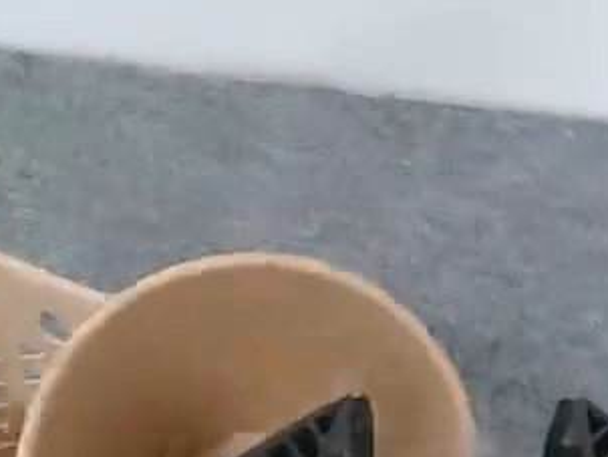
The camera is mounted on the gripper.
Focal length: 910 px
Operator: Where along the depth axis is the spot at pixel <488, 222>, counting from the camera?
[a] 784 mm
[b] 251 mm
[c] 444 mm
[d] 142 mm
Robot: c
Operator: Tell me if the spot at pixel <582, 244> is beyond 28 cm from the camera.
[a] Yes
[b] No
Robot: a
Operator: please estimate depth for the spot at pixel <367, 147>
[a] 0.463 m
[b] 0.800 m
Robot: a
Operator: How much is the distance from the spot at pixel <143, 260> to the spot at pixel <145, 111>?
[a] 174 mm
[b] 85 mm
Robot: b
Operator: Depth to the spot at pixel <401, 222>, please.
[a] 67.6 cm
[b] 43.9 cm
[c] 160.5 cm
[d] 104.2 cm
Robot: b
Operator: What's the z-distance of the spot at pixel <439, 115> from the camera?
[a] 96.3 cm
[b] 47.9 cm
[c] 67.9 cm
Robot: b
